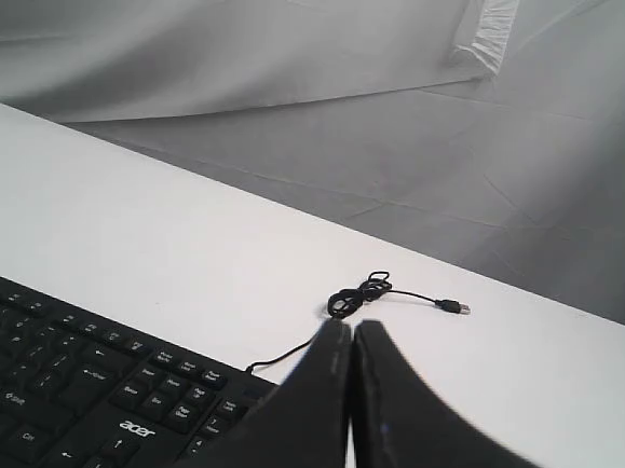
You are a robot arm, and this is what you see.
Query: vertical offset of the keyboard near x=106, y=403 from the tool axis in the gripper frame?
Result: 14.8 centimetres down.
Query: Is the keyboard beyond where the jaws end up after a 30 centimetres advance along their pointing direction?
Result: No.
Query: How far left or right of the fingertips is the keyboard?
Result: 15.3 centimetres to the left.
